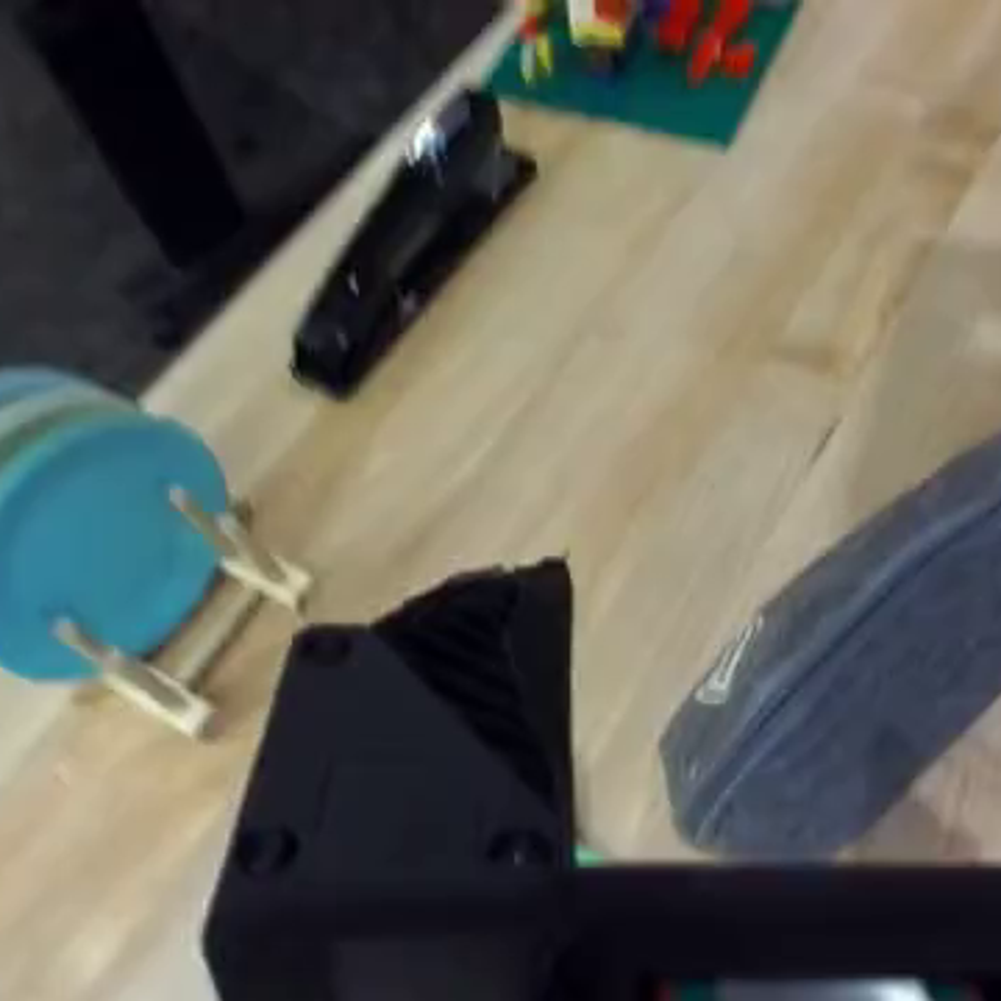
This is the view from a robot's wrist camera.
What's the depth of the black stapler at pixel column 460, row 179 in this frame?
Options: 0.956 meters | 0.526 meters
0.526 meters
What's the overall length of the black stapler at pixel column 460, row 179?
Options: 0.366 meters | 0.169 meters | 0.115 meters | 0.248 meters
0.169 meters
